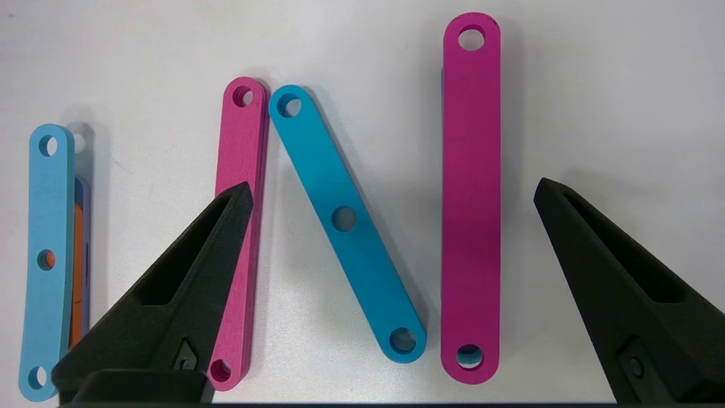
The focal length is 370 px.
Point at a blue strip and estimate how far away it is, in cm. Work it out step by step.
Pixel: (378, 289)
Edges: (281, 87), (412, 360)
Span in the image = √((412 − 281)² + (360 − 87)²) = 303 px
Actual span ≈ 11.8 cm
Depth = focal length × actual span / span in the image = 370 × 11.8 / 303 = 14.4 cm
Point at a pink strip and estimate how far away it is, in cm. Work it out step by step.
Pixel: (472, 67)
Edges: (442, 197), (499, 198)
Span in the image = √((499 − 442)² + (198 − 197)²) = 57 px
Actual span ≈ 1.9 cm
Depth = focal length × actual span / span in the image = 370 × 1.9 / 57 = 12.3 cm
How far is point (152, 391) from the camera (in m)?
0.060
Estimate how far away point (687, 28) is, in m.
0.130
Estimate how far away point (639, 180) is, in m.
0.131
